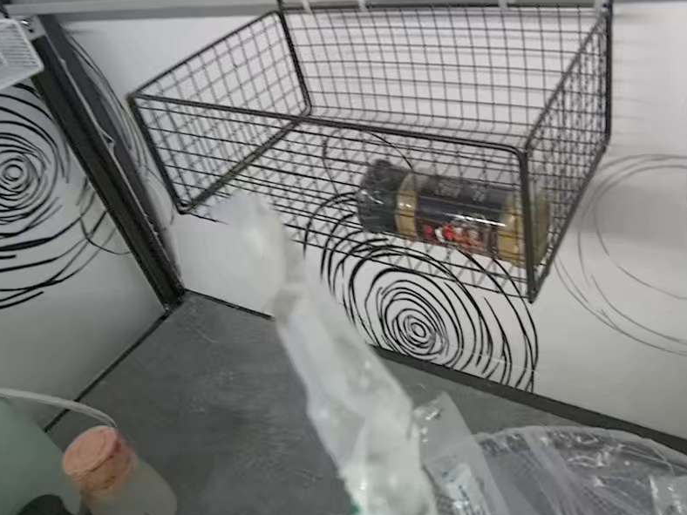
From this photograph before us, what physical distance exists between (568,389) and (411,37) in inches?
14.94

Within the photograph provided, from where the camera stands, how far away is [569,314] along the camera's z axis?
1.780ft

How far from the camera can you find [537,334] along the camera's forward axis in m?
0.582

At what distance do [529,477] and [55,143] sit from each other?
2.412ft

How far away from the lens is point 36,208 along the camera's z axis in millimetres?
803

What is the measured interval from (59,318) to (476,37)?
2.217 ft

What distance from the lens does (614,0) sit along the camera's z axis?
1.042 feet

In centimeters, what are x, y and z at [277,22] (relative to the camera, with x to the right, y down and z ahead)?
(-5.1, -18.4, 49.4)

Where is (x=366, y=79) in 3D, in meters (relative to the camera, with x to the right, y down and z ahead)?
(0.022, -0.136, 0.472)

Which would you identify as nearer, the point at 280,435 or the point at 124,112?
the point at 280,435

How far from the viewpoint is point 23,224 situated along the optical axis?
79.3 centimetres

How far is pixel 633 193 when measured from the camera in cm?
42.9

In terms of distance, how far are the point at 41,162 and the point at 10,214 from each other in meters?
0.069

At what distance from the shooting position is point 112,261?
88.6cm

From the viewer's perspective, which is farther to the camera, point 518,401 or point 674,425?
point 518,401

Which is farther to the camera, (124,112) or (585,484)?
(124,112)

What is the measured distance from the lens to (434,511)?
0.090 metres
